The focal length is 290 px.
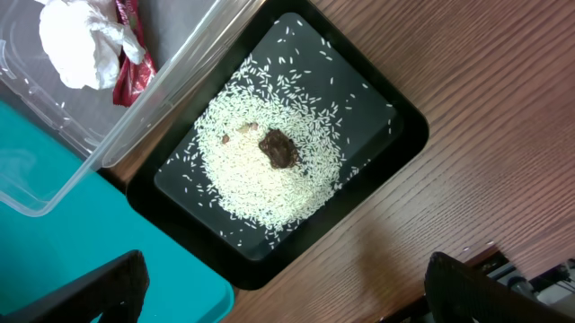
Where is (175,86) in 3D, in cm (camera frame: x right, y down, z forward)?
(-10.8, -7.3, 28.8)

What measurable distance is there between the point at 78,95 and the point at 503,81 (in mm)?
435

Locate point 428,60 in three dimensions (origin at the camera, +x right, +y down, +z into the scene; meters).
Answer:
(0.136, -0.095, 0.276)

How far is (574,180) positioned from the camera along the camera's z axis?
0.995ft

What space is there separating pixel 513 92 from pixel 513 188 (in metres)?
0.105

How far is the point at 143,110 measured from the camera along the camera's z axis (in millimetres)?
241

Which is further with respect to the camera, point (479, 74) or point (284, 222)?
point (284, 222)

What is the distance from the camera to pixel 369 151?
12.16 inches

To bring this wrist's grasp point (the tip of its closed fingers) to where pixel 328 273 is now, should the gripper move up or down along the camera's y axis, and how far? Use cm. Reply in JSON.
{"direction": "down", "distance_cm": 10.9}

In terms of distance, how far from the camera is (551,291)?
34.2cm

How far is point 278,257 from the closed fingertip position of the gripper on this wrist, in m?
0.269

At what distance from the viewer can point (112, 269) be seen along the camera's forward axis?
78 millimetres

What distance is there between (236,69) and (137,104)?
0.370 feet

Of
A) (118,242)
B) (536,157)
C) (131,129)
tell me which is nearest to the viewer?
(131,129)

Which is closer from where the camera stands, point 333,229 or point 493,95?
point 493,95

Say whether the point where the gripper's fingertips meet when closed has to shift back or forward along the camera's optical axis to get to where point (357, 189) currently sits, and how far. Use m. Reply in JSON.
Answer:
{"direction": "forward", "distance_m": 0.216}

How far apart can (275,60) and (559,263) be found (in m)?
0.398

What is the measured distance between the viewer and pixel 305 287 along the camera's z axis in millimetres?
380

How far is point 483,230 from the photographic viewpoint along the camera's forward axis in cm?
33.1

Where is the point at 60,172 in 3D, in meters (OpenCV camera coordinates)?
(-0.272, 0.015, 0.350)

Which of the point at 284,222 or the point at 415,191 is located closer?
the point at 415,191

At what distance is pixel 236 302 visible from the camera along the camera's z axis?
15.73 inches

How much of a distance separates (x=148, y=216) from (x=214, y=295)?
154 mm

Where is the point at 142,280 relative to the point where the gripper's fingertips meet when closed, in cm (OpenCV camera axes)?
(-4.6, 0.4, 0.0)

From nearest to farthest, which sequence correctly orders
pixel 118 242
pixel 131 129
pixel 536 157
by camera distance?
pixel 131 129, pixel 536 157, pixel 118 242

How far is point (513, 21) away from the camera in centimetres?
25.9

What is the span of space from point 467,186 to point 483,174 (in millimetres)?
20
